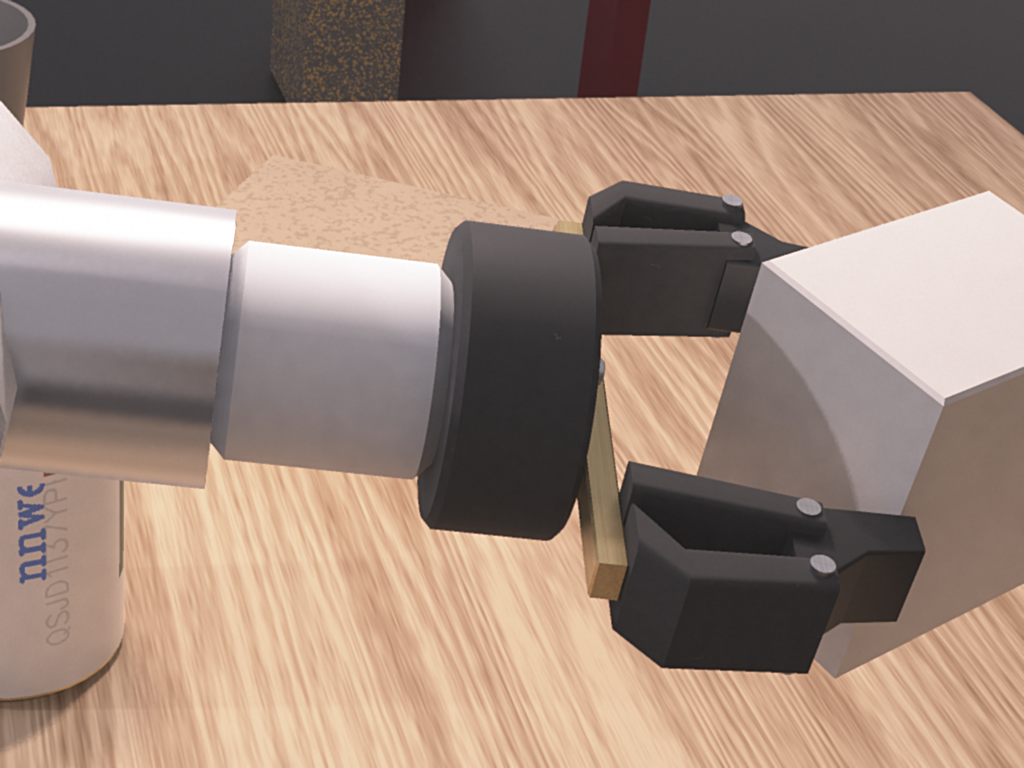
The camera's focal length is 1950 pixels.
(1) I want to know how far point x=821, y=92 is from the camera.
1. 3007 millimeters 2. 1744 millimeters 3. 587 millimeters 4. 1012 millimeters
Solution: 1.
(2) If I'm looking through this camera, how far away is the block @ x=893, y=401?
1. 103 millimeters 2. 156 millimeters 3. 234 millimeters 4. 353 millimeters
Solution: 4.
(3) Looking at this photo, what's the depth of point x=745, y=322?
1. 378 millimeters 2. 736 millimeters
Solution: 1.
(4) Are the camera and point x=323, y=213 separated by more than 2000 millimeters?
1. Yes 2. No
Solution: 2.
